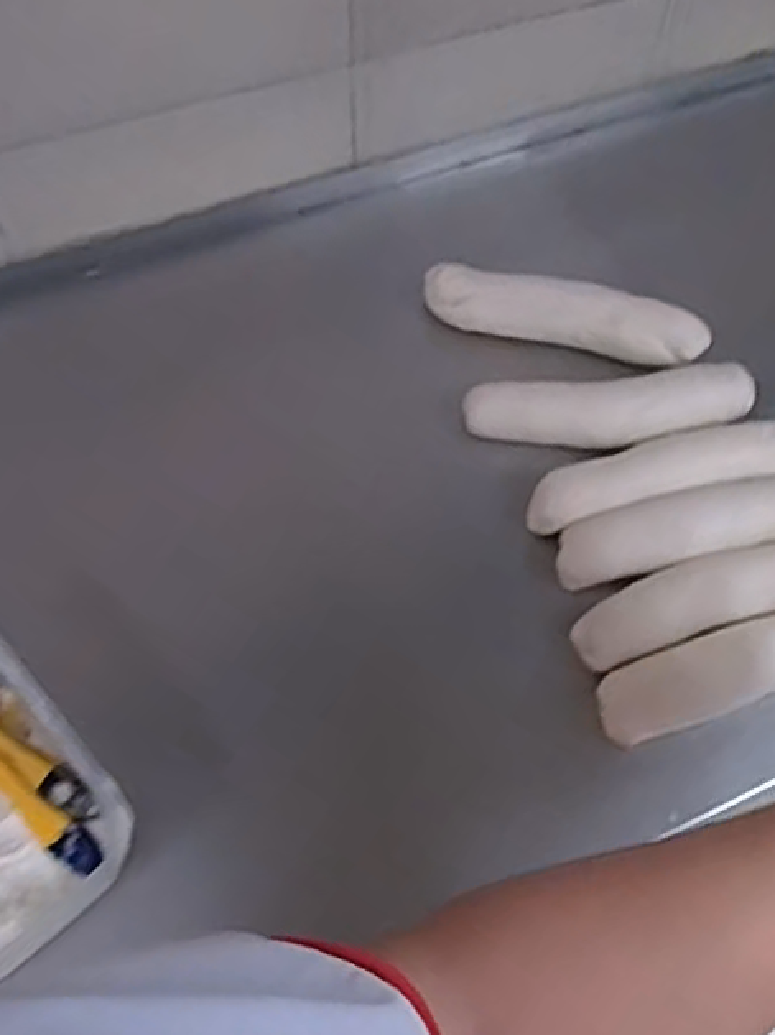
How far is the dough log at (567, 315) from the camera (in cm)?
78.1
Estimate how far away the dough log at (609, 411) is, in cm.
75.3
